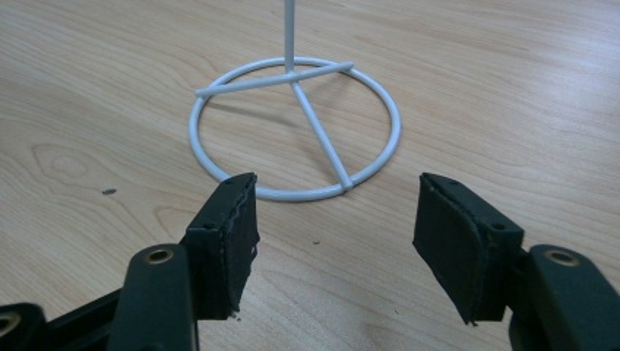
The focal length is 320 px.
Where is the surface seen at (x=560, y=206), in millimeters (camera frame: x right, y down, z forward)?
(136, 17, 170)

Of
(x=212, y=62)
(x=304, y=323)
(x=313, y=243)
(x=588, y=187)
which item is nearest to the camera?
(x=304, y=323)

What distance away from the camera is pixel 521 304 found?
0.07 m

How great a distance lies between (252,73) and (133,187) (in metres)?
0.12

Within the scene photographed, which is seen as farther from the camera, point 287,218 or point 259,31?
point 259,31

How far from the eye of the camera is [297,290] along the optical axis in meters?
0.14

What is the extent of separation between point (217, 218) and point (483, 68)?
10.34 inches

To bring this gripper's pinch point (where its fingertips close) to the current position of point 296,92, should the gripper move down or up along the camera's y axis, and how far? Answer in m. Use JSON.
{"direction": "up", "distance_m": 0.056}

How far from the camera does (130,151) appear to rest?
0.19 m

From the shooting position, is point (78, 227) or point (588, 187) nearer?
point (78, 227)

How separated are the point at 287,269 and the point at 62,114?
18.7cm

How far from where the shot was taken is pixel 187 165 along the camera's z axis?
184 millimetres

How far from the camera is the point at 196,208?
6.51 inches

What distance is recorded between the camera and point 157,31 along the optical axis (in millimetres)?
285

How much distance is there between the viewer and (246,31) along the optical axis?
0.29m

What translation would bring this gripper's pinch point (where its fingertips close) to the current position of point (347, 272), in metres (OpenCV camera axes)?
(0.008, 0.038, 0.032)

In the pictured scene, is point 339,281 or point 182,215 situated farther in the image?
point 182,215

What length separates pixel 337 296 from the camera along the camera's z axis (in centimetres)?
13.8

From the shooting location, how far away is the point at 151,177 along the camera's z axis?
0.18m

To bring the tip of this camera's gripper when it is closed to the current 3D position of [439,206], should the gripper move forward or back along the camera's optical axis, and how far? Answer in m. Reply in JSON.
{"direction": "back", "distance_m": 0.024}

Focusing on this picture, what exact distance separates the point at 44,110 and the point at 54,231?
0.11 meters

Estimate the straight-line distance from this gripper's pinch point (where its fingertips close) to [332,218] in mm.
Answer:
53

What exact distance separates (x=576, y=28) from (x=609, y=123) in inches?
5.85

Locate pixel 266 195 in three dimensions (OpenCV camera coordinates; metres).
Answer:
(-0.022, 0.011, 0.168)

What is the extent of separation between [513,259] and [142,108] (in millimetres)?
224

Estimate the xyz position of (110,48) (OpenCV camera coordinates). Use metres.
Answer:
(-0.167, -0.106, 0.264)

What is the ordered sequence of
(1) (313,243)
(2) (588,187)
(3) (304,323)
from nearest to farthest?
(3) (304,323)
(1) (313,243)
(2) (588,187)
